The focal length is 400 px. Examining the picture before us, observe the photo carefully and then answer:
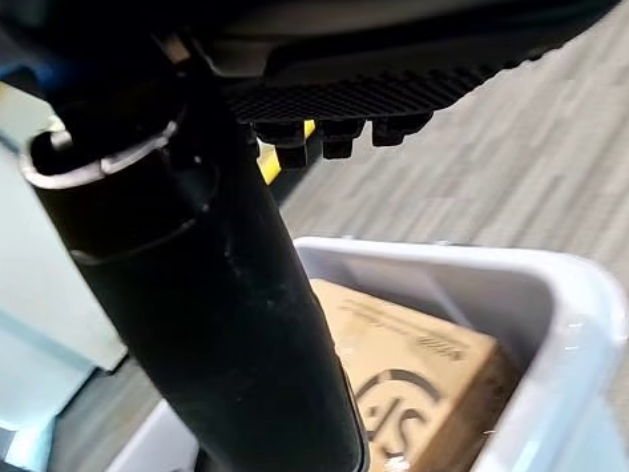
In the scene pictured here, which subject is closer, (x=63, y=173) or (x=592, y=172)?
(x=63, y=173)

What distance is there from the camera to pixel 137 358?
5.9 centimetres

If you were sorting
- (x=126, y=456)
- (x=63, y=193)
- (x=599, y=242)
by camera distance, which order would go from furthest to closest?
(x=599, y=242) > (x=126, y=456) > (x=63, y=193)

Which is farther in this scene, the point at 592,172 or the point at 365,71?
the point at 592,172

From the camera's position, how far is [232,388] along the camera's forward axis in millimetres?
63

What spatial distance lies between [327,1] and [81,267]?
4.4 cm

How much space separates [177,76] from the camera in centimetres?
5.0

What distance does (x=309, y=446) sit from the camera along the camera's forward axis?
7.4 cm

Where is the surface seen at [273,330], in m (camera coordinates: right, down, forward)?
(-0.007, 0.015, 0.062)

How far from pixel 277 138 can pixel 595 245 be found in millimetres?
868

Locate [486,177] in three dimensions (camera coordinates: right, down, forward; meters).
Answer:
(0.474, -0.160, 1.151)

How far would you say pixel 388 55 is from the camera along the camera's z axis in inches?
2.24

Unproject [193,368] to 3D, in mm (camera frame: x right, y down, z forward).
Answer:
(-19, 20, 59)

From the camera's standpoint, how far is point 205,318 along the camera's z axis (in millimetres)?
56

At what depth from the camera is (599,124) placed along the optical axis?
3.246ft

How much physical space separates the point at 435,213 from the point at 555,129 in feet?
1.170

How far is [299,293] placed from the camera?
0.066 metres

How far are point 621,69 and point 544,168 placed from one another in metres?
0.323

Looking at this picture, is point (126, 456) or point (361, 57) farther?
point (126, 456)

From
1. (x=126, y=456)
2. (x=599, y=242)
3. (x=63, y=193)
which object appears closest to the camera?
(x=63, y=193)

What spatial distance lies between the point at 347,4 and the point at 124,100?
28 millimetres

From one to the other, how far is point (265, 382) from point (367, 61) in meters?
0.051

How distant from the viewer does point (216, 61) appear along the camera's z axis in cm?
5.5
